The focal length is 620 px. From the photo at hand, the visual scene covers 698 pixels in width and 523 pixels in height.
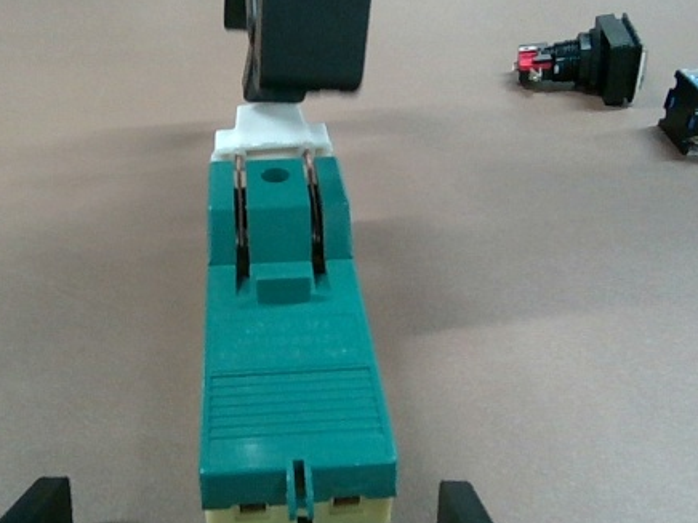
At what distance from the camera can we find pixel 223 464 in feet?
0.420

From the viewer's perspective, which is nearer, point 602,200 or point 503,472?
point 503,472

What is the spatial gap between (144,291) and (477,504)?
0.435 ft

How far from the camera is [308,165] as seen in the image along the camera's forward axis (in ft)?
0.638

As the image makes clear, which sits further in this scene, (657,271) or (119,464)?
(657,271)

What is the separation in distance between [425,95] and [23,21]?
29.5 cm

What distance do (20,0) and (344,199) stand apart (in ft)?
1.379

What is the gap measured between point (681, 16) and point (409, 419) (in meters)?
0.431

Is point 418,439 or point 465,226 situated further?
point 465,226

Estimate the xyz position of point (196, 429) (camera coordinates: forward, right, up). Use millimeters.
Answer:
(169, -43, -47)

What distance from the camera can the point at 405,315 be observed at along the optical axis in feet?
0.689

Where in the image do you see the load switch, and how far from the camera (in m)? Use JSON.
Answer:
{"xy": [292, 371], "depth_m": 0.147}

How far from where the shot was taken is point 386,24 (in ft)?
1.442

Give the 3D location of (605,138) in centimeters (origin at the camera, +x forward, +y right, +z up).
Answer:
(31.8, 12.5, 6.0)

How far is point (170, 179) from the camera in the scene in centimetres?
27.0

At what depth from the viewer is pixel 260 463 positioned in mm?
129

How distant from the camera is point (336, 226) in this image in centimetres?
17.7

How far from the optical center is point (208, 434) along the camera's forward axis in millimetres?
133
